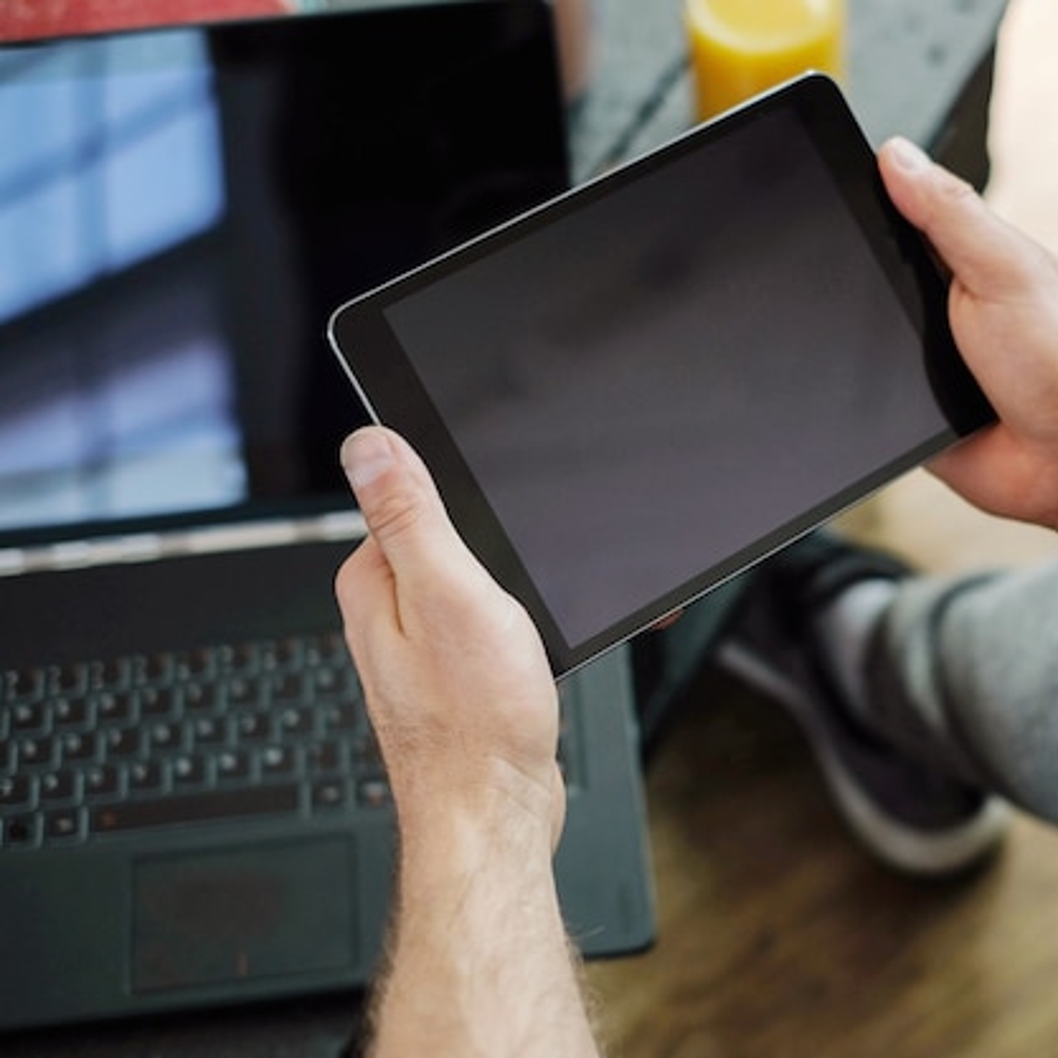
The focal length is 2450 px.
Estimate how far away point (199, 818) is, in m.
0.921
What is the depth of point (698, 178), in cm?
89.4
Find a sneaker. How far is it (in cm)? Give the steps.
Pixel: (835, 729)
Opposite edges: (762, 564), (950, 874)
Apparent size = √((950 - 762)² + (874 - 564)²) = 363 px
Actual size ≈ 19.0 cm
Distance = focal length · actual size / apparent size = 2450 · 19.0 / 363 = 128.2 cm
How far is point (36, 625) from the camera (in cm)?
94.8
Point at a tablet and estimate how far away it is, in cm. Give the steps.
Pixel: (671, 369)
Opposite edges: (437, 480), (924, 242)
Apparent size = √((924 - 437)² + (480 - 242)²) = 542 px
Actual size ≈ 19.9 cm
Distance = focal length · actual size / apparent size = 2450 · 19.9 / 542 = 90.0 cm
